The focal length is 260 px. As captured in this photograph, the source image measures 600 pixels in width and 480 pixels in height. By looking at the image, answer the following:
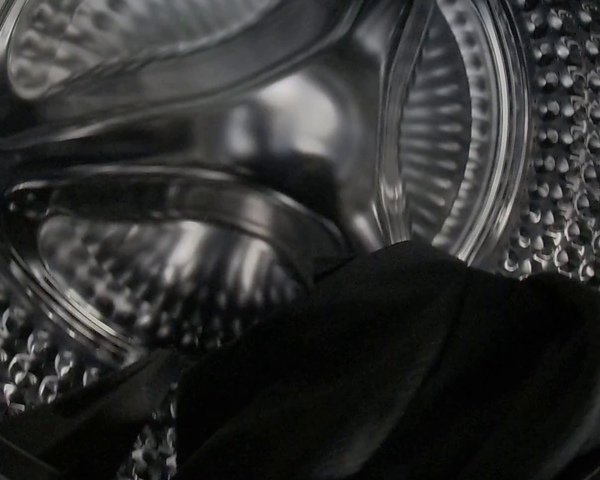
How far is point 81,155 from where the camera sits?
12.9 centimetres

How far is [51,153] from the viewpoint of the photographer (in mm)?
124

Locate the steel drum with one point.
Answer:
[206, 38]

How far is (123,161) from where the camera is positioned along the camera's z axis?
0.136 m

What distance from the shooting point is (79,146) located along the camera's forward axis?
12.7cm

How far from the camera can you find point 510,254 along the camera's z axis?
0.727 ft
